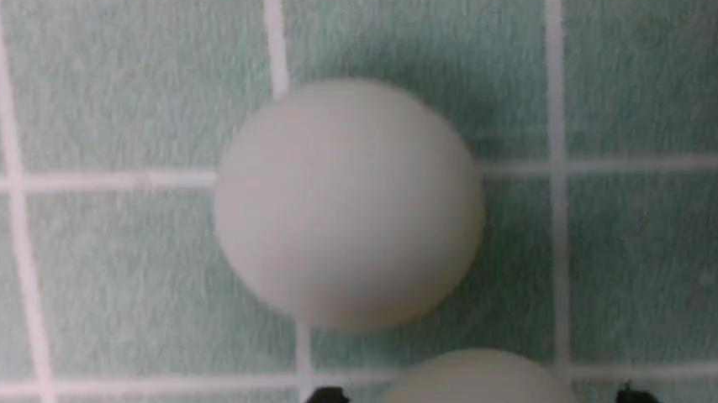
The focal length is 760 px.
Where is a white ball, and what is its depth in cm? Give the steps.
Position in the image: (351, 201)
Edge pixels: (214, 203), (483, 203)
Size in the image = 483 - 214 = 269 px
Physical size: about 4.1 cm
Distance from the camera = focal length * physical size / size in the image = 760 * 4.1 / 269 = 11.6 cm
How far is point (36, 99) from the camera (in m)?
0.136
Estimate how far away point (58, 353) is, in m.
0.143
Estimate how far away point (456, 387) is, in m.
0.109
